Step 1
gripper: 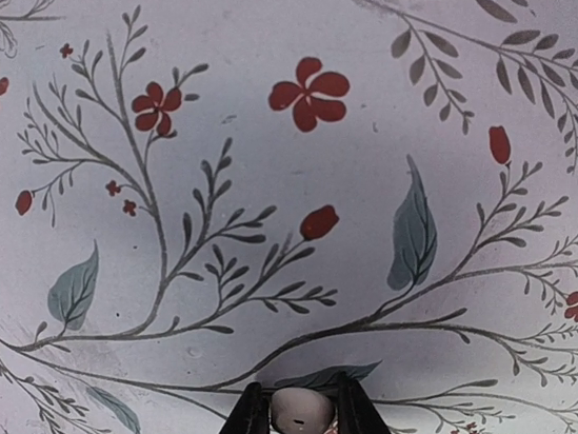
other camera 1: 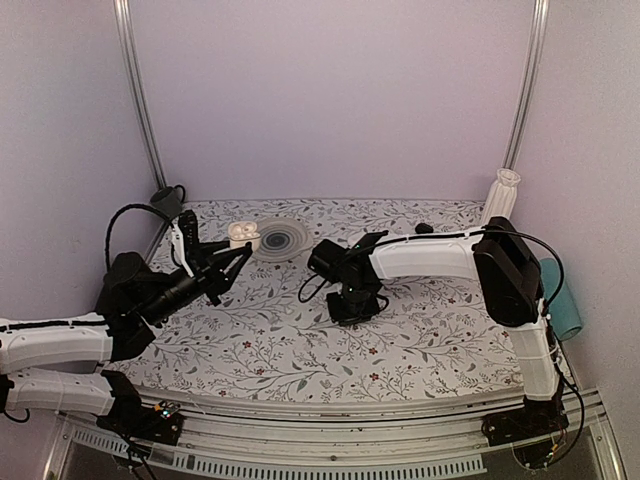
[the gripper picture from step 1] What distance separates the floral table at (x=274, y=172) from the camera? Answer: 8.0 centimeters
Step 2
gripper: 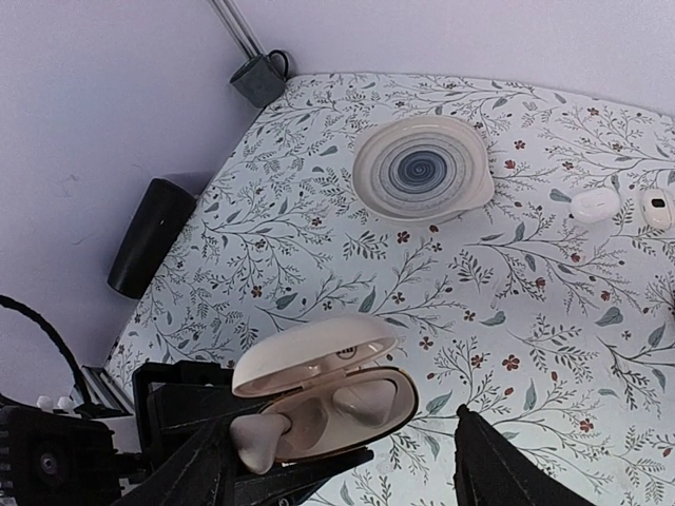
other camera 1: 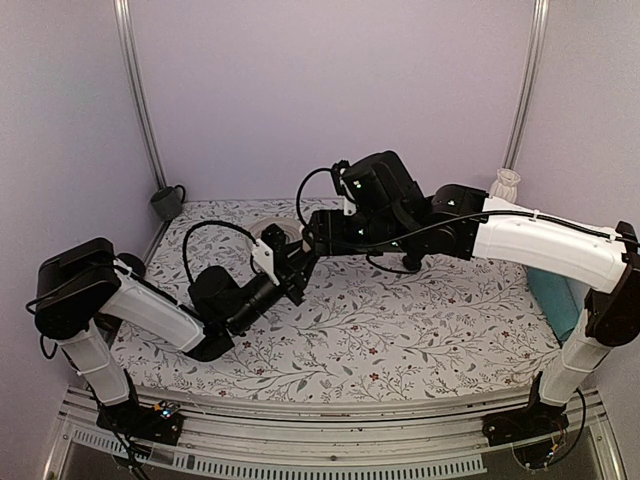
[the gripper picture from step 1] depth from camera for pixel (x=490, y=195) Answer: 8.0 centimeters
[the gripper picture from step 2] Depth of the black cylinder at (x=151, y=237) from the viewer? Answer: 55.9 centimeters
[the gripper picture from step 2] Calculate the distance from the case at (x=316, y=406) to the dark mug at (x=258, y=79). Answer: 70.0 centimeters
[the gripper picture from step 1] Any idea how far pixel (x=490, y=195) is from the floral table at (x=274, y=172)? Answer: 5.4 centimeters
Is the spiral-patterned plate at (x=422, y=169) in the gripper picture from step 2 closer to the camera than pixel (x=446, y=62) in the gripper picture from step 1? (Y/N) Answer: N
